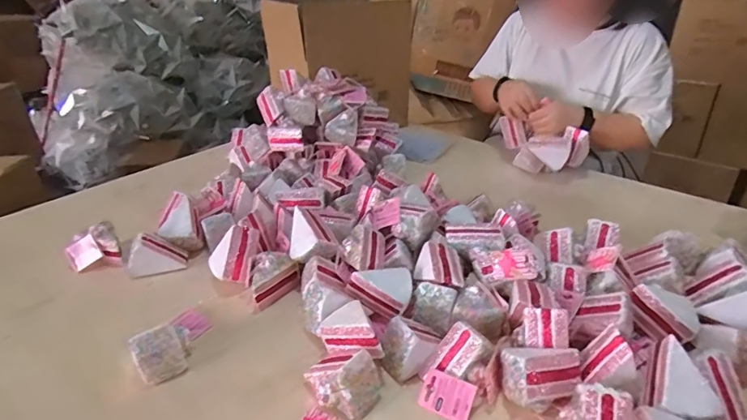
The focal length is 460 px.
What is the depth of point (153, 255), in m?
0.78
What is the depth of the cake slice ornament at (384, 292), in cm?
68.0
